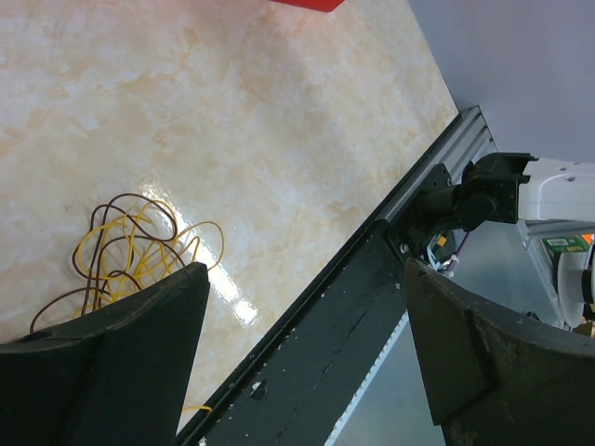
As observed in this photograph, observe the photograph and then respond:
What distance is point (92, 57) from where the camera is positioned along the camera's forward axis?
0.966 ft

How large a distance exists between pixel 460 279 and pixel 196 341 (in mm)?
544

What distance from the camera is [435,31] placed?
661 mm

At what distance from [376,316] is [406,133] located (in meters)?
0.282

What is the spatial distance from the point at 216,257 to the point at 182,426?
0.144 meters

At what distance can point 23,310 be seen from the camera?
0.810ft

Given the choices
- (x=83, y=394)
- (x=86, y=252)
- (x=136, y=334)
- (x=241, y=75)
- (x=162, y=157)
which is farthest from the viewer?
(x=241, y=75)

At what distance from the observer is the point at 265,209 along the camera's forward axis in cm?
38.0

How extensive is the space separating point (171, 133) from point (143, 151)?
0.032 meters

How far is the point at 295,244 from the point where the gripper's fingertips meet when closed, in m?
0.249

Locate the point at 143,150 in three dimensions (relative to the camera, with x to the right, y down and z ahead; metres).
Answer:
(-0.136, -0.063, 0.310)

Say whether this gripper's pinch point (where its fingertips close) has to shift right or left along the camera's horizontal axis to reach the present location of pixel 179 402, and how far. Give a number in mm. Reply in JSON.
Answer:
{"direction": "left", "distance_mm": 40}

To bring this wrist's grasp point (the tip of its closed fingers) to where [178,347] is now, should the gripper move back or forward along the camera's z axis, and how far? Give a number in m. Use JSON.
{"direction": "back", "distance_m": 0.034}

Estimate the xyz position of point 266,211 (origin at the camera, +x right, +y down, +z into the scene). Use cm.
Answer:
(-3.8, -1.3, 38.1)

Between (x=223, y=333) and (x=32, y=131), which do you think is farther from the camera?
(x=223, y=333)

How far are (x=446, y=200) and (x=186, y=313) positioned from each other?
1.435 feet

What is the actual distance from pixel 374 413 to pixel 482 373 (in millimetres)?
403

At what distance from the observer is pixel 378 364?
44.6cm

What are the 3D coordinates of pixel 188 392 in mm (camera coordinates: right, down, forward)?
(-97, 144, 308)

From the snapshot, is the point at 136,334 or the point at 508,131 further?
the point at 508,131

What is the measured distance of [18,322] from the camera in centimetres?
24.4

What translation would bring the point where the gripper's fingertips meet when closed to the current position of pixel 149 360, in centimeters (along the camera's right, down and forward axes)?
(-4.1, 1.6, -5.5)

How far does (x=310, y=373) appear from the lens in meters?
0.382

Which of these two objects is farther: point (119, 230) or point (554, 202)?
point (554, 202)

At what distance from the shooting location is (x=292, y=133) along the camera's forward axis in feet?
1.362

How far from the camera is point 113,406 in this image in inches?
3.04

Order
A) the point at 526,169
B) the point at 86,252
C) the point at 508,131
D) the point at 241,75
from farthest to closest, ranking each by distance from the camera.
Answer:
the point at 508,131
the point at 526,169
the point at 241,75
the point at 86,252
